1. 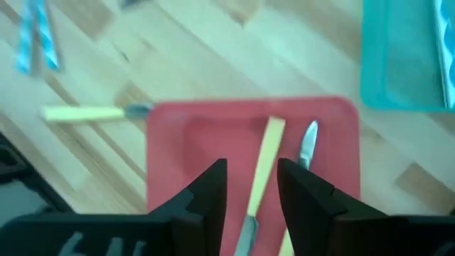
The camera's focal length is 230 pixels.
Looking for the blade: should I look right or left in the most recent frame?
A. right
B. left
A.
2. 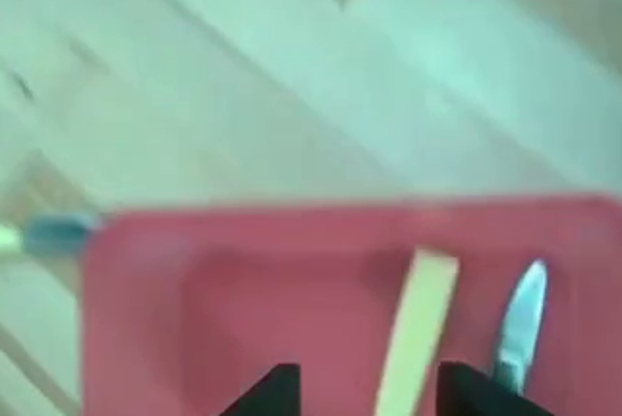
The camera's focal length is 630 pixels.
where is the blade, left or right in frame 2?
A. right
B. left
A.
